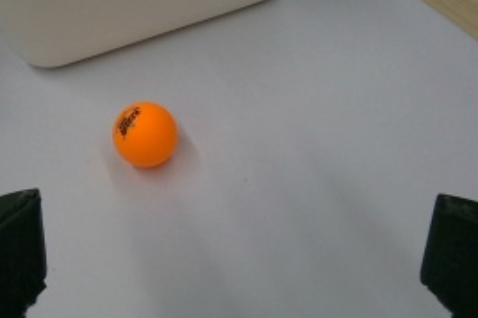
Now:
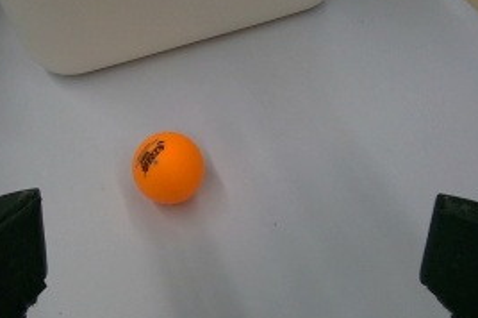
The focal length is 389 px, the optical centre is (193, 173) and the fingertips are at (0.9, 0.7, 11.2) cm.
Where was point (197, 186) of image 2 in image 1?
[172, 150]
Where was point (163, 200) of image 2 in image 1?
[141, 163]
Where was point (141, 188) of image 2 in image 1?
[121, 151]
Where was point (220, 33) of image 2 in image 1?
[186, 23]
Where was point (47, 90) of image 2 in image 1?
[31, 83]
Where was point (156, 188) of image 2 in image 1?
[134, 150]
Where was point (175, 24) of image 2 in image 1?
[145, 15]
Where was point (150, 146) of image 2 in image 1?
[127, 113]
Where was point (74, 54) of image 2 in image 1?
[54, 46]
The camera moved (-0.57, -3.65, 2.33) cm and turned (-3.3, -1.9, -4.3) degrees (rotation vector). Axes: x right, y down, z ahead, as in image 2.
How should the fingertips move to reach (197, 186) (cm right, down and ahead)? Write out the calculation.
In image 1: (172, 150)
Lens distortion: small
Without the rotation = (172, 150) rotated by (3.3, 1.9, 4.3) degrees = (187, 126)
Parallax in y = 126 - 186 = -60 px
Pixels from centre = 126 - 173 = -47 px
Depth = (focal length * move down - pixels from centre * move ahead) / parallax = (389 * (-3.65) - (-47) * 2.33) / (-60) = (-1419.85 - (-109.51)) / (-60) = -1310.34 / (-60) = 21.8 cm
Right of the camera = (x - centre x) * depth / focal length = (197 - 193) * 21.8 / 389 = 0.2 cm
Down from the camera = (y - centre y) * depth / focal length = (186 - 173) * 21.8 / 389 = 0.7 cm
Offset = (right, down, depth) - fingertips = (0.2, 0.7, 21.8) - (0.9, 0.7, 11.2) = (-0.7, 0.0, 10.6) cm
Is that point where the fingertips would close? no
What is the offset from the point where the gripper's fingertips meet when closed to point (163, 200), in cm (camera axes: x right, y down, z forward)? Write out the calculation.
In image 1: (141, 163)
Lens distortion: small
Without the rotation = (141, 163) rotated by (3.3, 1.9, 4.3) degrees = (156, 137)
Parallax in y = 137 - 200 = -63 px
Pixels from centre = 137 - 173 = -36 px
Depth = (focal length * move down - pixels from centre * move ahead) / parallax = (389 * (-3.65) - (-36) * 2.33) / (-63) = (-1419.85 - (-83.88)) / (-63) = -1335.97 / (-63) = 21.2 cm
Right of the camera = (x - centre x) * depth / focal length = (163 - 193) * 21.2 / 389 = -1.6 cm
Down from the camera = (y - centre y) * depth / focal length = (200 - 173) * 21.2 / 389 = 1.5 cm
Offset = (right, down, depth) - fingertips = (-1.6, 1.5, 21.2) - (0.9, 0.7, 11.2) = (-2.5, 0.8, 10.0) cm
Is that point where the fingertips would close? no
